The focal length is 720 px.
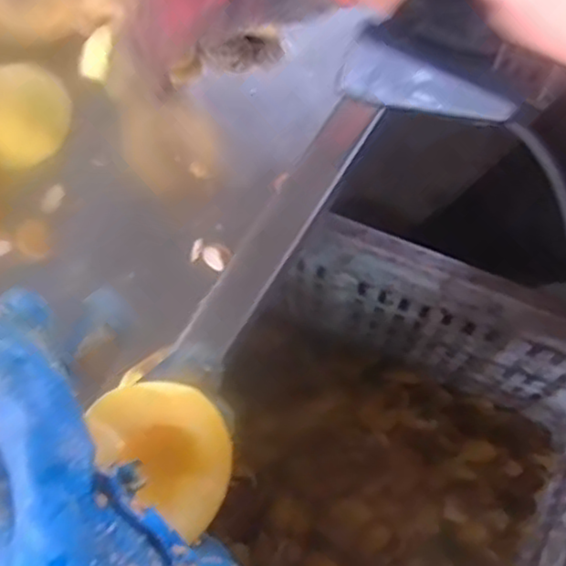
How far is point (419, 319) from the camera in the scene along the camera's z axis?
57.8 centimetres

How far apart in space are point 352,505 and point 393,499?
0.045m

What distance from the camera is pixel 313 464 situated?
67.7 cm

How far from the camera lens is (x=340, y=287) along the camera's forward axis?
583 millimetres

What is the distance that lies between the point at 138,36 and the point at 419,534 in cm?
51.5

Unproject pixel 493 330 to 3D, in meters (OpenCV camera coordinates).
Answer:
(0.160, 0.037, 0.544)

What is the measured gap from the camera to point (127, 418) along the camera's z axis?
0.795ft

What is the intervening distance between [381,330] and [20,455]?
45.9cm

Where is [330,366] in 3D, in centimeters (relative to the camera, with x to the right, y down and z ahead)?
(4.8, 8.7, 72.8)

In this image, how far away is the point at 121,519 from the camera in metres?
0.209

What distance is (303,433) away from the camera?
0.683 meters

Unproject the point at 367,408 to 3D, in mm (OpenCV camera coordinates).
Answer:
(83, 124, 696)

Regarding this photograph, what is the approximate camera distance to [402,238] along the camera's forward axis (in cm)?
50.9

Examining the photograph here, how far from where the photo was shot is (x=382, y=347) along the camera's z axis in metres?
0.684

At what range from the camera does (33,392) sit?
22.1 centimetres
